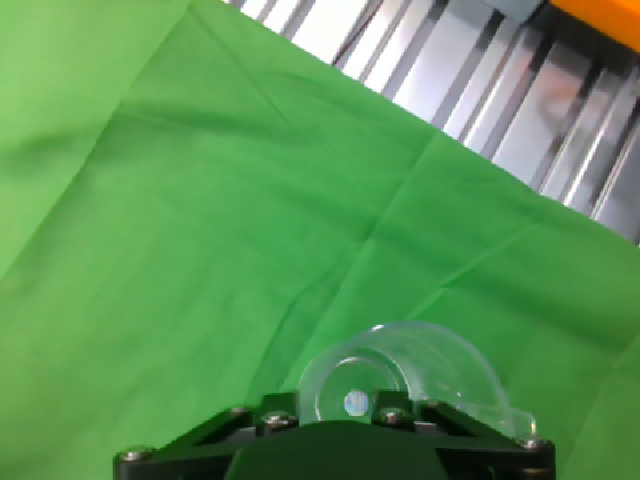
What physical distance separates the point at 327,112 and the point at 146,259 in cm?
14.7

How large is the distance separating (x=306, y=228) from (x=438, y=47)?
0.515ft

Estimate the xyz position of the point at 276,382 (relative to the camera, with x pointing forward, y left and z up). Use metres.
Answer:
(0.368, 0.026, -0.086)

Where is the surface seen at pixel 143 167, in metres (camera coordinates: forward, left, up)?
(0.380, 0.110, 0.045)

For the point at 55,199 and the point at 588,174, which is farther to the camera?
the point at 588,174

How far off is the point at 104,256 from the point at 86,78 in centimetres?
11.2

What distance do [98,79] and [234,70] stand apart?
0.083 meters

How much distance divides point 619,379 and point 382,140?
216 mm

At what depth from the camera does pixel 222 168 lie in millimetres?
383

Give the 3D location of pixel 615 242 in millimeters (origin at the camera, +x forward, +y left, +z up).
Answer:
(392, -195, -1)

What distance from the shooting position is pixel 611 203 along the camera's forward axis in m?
0.402

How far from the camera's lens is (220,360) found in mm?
367

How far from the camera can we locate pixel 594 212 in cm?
40.0

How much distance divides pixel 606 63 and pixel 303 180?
0.231m

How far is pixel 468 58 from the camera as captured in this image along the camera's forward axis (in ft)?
1.351

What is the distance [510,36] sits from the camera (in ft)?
1.366

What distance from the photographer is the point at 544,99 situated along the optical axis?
411 millimetres

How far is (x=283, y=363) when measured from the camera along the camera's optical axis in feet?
1.212

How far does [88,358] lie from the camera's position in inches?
14.30

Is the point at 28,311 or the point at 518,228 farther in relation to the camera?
the point at 518,228
